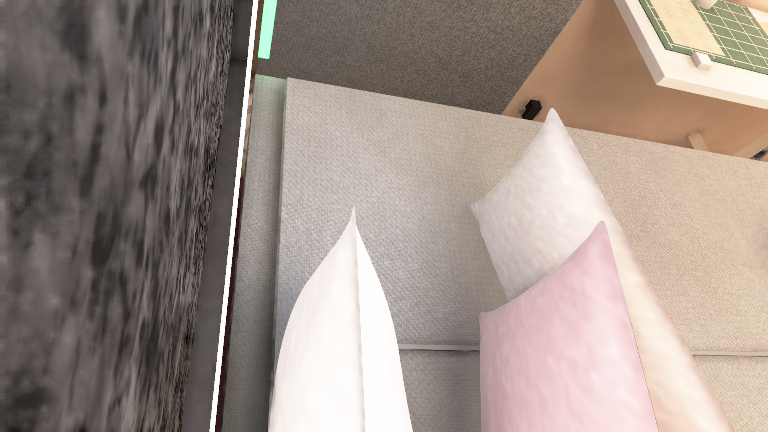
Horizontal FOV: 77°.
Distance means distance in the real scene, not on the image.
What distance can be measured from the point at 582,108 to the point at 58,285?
8.058 ft

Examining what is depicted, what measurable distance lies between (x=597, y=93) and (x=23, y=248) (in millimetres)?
2431

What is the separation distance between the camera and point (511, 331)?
2.193 feet

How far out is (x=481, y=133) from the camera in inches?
47.69

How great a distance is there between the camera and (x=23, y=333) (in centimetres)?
12.7

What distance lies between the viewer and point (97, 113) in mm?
172

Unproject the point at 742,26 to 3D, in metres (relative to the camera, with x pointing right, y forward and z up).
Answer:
(1.293, 1.753, 0.683)

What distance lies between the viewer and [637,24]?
1.52 metres

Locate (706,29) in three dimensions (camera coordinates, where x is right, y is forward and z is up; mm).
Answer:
(1092, 1647, 632)

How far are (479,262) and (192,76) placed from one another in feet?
2.33

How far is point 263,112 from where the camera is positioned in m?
1.09

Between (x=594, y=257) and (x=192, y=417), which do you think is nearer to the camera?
(x=594, y=257)

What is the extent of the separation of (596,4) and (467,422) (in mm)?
1654

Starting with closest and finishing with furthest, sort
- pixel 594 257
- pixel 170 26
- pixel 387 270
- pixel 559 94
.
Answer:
pixel 170 26, pixel 594 257, pixel 387 270, pixel 559 94

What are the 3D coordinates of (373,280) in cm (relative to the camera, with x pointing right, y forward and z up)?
(-1.3, 58.9, -7.8)

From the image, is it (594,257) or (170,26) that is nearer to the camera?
(170,26)

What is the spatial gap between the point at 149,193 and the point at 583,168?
2.038 feet

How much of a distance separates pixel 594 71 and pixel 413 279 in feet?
5.37

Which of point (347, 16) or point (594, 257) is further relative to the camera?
point (347, 16)

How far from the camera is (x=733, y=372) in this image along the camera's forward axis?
3.461ft

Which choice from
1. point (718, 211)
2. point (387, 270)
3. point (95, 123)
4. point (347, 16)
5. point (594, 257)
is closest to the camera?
point (95, 123)

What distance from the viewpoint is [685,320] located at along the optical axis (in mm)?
1091

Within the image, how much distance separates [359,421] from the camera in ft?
1.59
